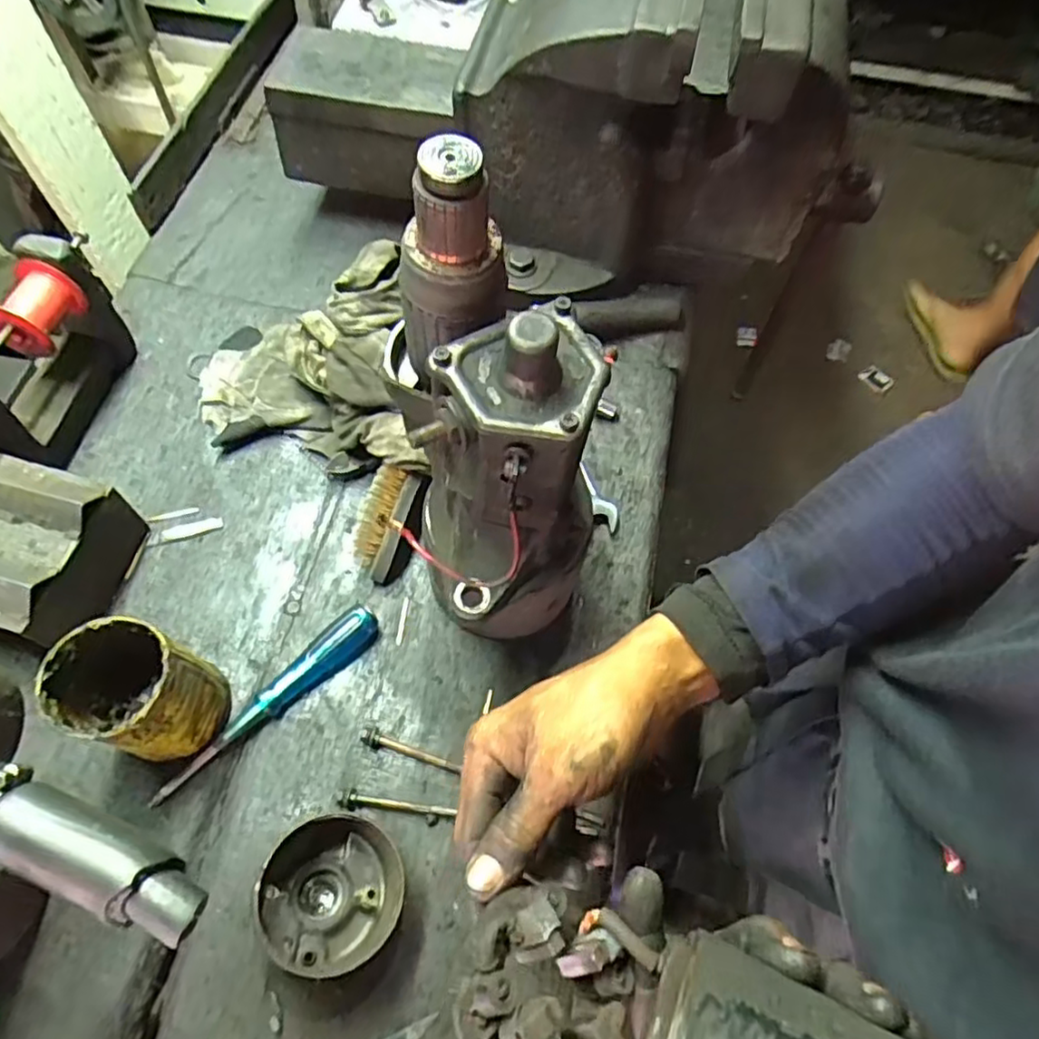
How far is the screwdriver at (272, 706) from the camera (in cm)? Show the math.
Opposite edges: (149, 805), (376, 616)
Actual size across the view ≈ 22.2 cm
Apparent size = sqrt((376 - 149)^2 + (805 - 616)^2) = 295 px
Focal length ≈ 670 px
Depth = focal length * actual size / apparent size = 670 * 22.2 / 295 = 50.4 cm
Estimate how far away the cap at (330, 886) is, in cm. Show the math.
Opposite edges: (330, 813), (330, 979)
Actual size across the view ≈ 10.9 cm
Apparent size = 979 - 813 = 166 px
Depth = focal length * actual size / apparent size = 670 * 10.9 / 166 = 44.0 cm
